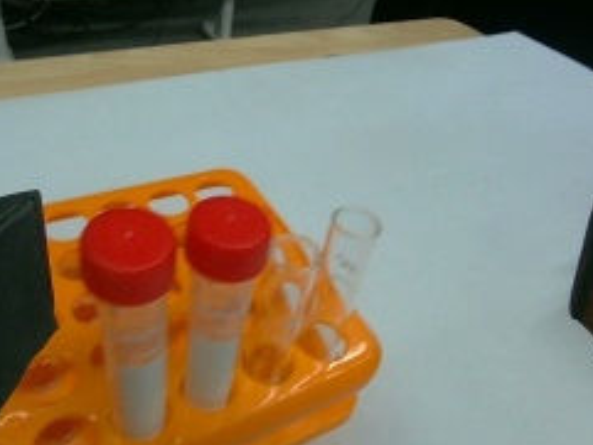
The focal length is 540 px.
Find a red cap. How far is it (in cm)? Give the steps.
Pixel: (230, 229)
Opposite edges: (185, 239), (269, 239)
Span in pixels = 269 − 185 = 84 px
True span ≈ 1.9 cm
Distance = focal length × true span / span in pixels = 540 × 1.9 / 84 = 12.2 cm
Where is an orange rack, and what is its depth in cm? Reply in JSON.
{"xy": [52, 443], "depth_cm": 15.7}
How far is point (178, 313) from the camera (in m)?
0.195
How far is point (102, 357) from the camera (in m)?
0.180
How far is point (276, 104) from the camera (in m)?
0.422
